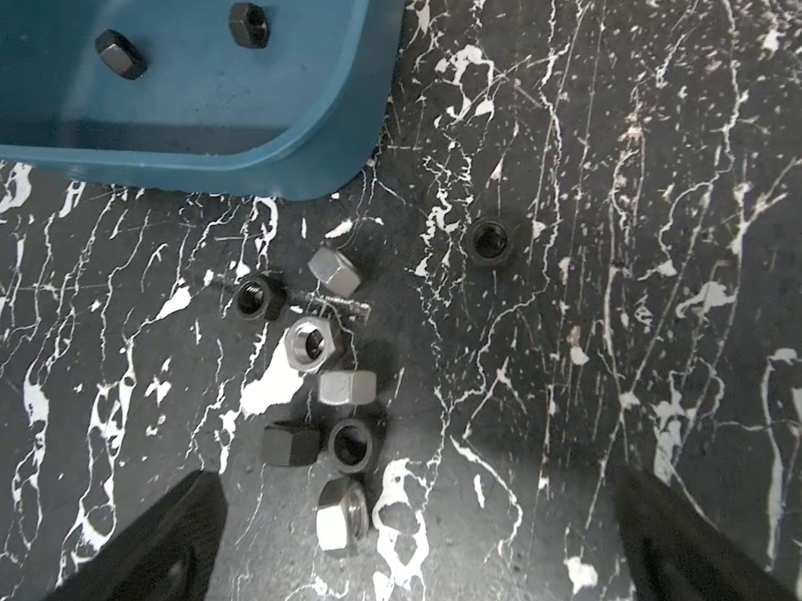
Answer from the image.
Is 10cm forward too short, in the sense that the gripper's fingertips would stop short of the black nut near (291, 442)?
No
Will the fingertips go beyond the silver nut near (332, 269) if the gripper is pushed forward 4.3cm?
No
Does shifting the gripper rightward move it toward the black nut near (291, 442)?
No
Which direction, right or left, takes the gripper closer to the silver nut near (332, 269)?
Left
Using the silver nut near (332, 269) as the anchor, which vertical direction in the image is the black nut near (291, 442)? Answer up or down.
Down
